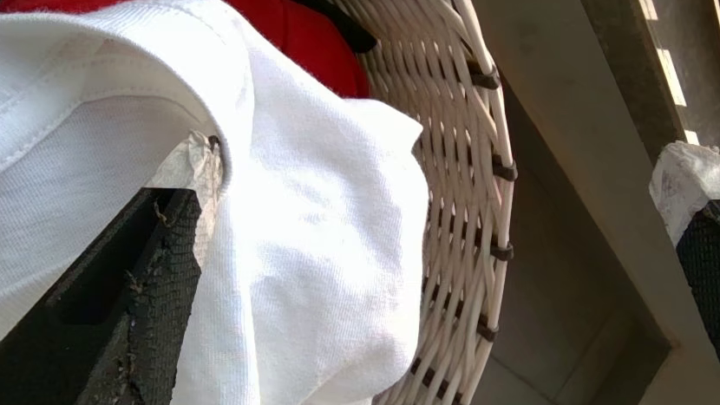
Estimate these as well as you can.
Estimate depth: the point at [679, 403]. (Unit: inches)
41.0 in

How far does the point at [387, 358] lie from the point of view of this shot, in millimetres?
148 mm

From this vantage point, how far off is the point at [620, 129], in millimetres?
517 mm

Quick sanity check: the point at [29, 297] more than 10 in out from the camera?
no

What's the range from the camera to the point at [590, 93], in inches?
19.6 in

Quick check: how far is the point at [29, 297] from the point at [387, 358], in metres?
0.083 m

